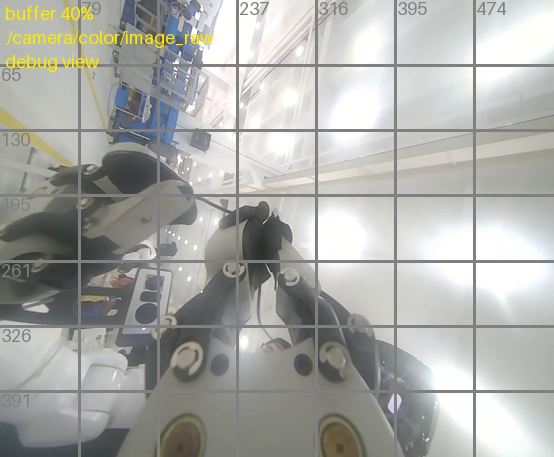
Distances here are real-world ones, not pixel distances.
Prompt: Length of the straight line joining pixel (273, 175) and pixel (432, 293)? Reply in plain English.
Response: Around 22.4 feet, point to point.

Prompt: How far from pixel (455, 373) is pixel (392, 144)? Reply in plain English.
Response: I'd say 16.6 feet.

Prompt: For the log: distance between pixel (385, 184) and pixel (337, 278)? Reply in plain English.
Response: Just about 9.6 feet.

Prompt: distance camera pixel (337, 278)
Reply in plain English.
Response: 18.8 feet.

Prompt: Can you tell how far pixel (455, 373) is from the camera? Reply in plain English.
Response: The camera is 11.5 feet from pixel (455, 373).

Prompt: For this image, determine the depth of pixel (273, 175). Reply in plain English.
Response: Approximately 28.8 feet.

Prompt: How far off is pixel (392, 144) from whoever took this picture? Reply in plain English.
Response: About 16.4 feet.

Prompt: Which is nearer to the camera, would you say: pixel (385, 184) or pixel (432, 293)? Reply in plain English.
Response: That would be pixel (432, 293).

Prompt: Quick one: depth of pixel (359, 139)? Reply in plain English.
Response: Estimated at 18.9 feet.

